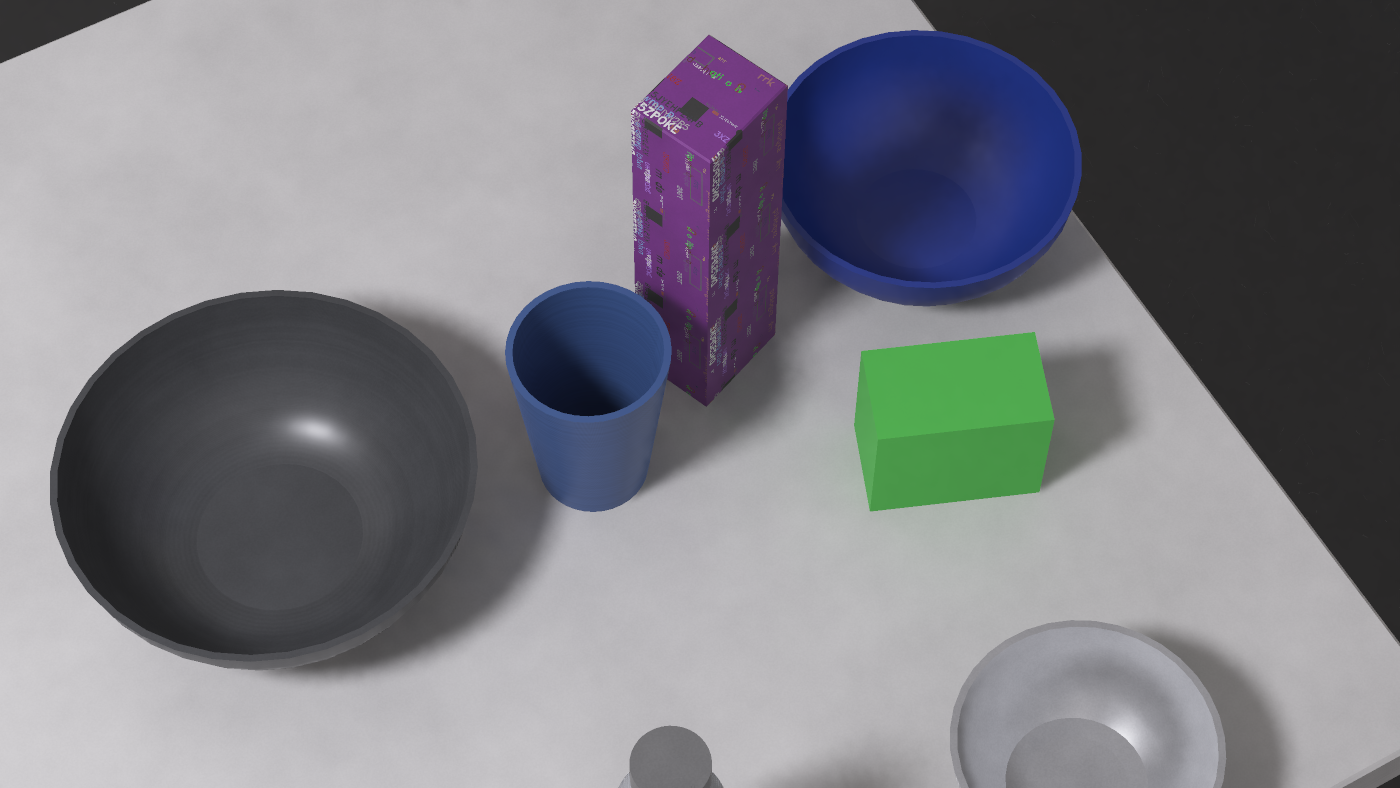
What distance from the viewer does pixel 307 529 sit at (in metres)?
1.296

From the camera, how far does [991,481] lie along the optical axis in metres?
1.298

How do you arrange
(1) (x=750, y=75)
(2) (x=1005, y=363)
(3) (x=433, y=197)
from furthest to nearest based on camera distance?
(3) (x=433, y=197) > (2) (x=1005, y=363) > (1) (x=750, y=75)

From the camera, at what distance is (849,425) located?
1329 millimetres

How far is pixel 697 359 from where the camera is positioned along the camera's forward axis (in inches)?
51.37

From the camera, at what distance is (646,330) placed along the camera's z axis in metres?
1.259

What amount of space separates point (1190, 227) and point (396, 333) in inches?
48.48

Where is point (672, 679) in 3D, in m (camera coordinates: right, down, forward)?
(-0.011, 0.119, 1.265)

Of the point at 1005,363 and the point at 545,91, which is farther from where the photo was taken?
the point at 545,91

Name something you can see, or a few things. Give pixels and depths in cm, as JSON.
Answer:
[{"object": "box", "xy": [710, 211], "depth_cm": 120.4}, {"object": "block", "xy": [952, 421], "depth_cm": 125.9}]

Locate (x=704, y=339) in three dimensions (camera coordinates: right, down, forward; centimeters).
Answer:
(0.2, -2.3, 128.7)

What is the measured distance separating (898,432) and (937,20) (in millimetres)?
1290

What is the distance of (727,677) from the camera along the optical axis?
1.266m

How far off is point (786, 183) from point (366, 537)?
247 mm

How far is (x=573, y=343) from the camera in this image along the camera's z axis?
1.282 meters

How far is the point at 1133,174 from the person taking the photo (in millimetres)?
2421

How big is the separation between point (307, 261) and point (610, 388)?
16.3 centimetres

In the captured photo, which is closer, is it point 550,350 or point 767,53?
point 550,350
